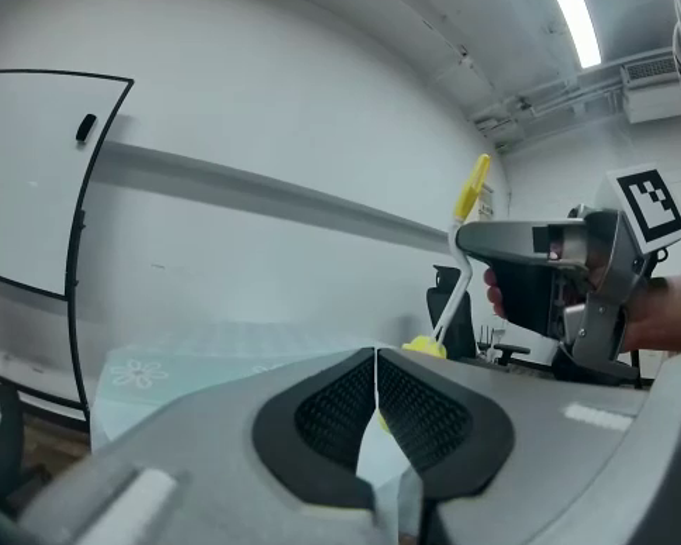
Would you say the brush at 472,193 or the spot at 203,128 is farther from the camera?
The spot at 203,128.
Compute the depth of the spot at 403,327 in camera coordinates.
~1.741 m.
Could you estimate how far the spot at 192,323 is from the camera?
~1.062 m.
Camera distance of the spot at 221,144?
~0.954 m.
What is the Euclidean distance between the spot at 203,128 and the brush at 472,193?
~1.312 m.
